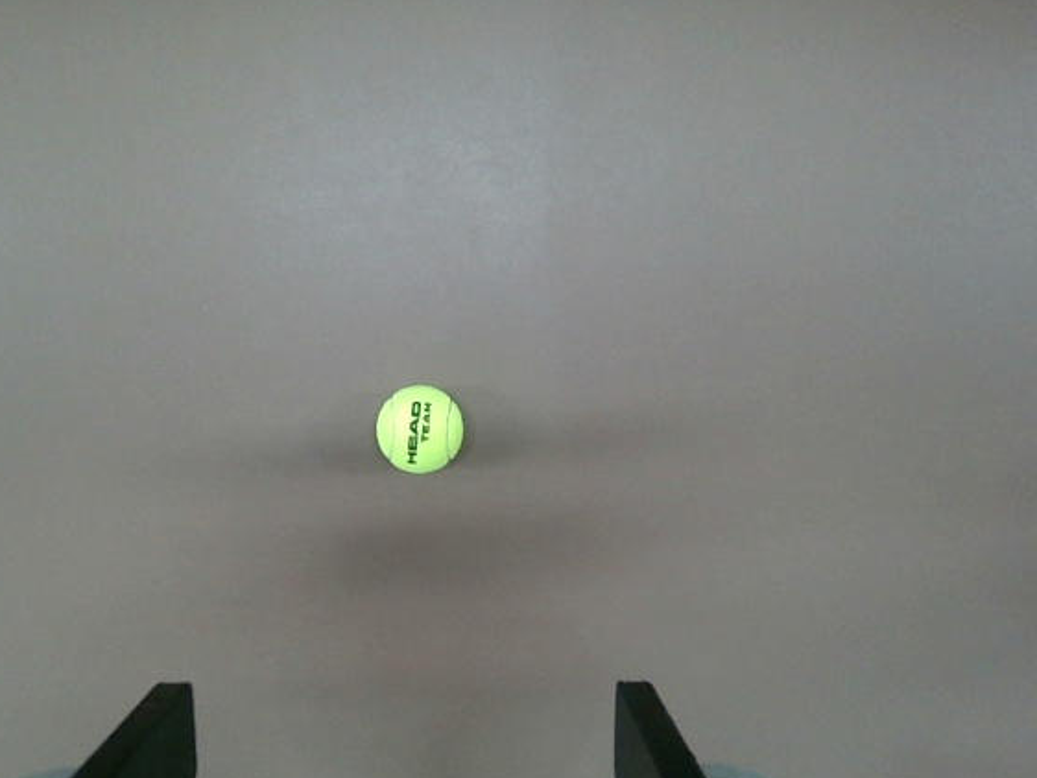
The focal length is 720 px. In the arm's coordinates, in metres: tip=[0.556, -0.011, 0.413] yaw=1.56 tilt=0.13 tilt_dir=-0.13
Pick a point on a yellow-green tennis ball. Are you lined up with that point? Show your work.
Yellow-green tennis ball: pixel (419, 423)
Spot straight below the gripper: (446, 400)
Gap right in the image: about -0.019 m
Gap up in the image: about -0.013 m
Image right, in the arm's axes = (cos(yaw), sin(yaw)) = (cos(1.56), sin(1.56)) = (0.011, 1.000)
Image up, in the arm's axes = (-sin(yaw), cos(yaw)) = (-1.000, 0.011)
Move = gap right * image right + gap up * image up = -0.019 * (0.011, 1.000) + (-0.013) * (-1.000, 0.011) = (0.013, -0.019) m
Target = tip + move = (0.556, -0.011) + (0.013, -0.019) = (0.569, -0.030) m
Distance to move = sqrt(0.013^2 + (-0.019)^2) = 0.023 m
Lined up (within 0.02 m)? 0.023 >= 0.02, so no
